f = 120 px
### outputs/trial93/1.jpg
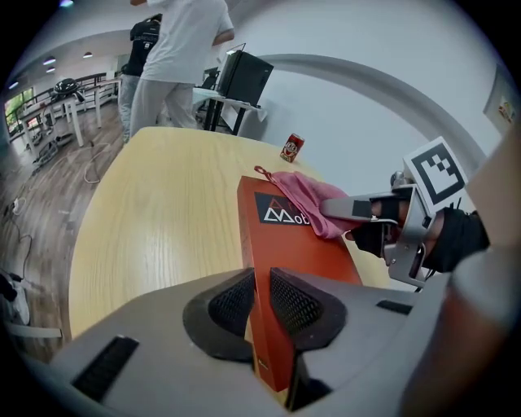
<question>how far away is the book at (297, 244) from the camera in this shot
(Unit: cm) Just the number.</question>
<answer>14.4</answer>
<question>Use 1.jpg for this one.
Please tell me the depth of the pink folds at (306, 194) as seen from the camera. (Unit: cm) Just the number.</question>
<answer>19.3</answer>
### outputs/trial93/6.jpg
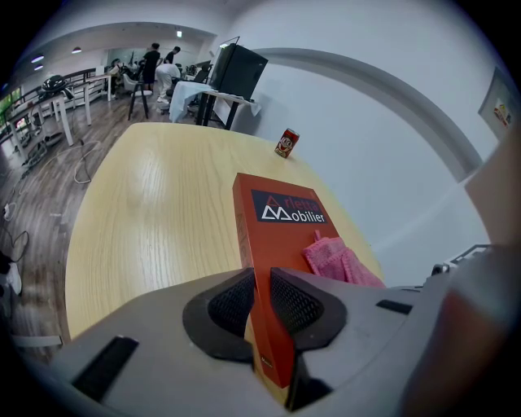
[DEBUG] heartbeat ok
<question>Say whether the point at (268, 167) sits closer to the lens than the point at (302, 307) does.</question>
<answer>Nope.</answer>
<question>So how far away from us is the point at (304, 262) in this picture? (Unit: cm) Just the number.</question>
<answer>13.3</answer>
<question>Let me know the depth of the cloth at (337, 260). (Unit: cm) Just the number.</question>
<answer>14.1</answer>
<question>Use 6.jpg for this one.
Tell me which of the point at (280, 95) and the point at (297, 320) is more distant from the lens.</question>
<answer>point at (280, 95)</answer>
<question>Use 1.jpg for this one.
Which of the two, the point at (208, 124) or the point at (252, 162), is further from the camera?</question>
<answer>point at (208, 124)</answer>
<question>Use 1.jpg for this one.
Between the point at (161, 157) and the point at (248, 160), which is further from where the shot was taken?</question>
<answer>point at (248, 160)</answer>
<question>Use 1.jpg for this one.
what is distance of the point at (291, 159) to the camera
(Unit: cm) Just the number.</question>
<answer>39.7</answer>
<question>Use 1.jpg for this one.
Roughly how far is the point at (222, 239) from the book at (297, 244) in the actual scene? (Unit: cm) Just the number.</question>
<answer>9.4</answer>
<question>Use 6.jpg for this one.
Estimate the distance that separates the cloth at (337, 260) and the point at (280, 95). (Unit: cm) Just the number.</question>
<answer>162.0</answer>
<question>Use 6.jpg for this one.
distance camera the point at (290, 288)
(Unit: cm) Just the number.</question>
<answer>7.8</answer>
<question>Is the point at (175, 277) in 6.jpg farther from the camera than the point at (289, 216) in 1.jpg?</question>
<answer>Nope.</answer>
